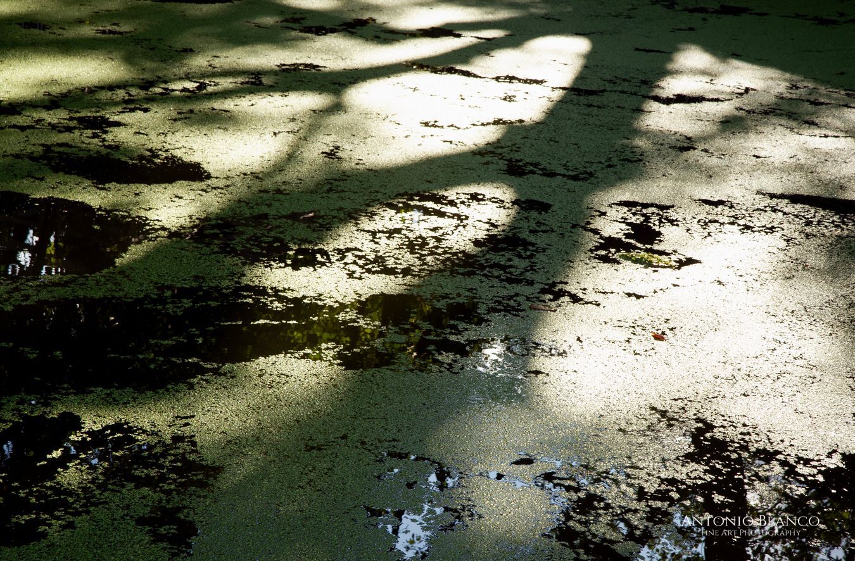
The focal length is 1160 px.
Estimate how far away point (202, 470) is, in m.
3.538
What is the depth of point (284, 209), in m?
4.955
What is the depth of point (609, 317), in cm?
439.1
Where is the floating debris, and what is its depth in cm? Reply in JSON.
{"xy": [647, 259], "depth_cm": 483.0}
